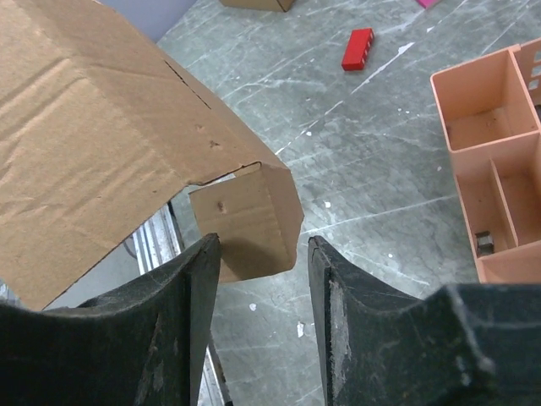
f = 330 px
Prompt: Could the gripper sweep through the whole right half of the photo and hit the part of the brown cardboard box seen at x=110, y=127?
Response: No.

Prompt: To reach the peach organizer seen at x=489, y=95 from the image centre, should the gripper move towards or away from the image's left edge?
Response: Away from.

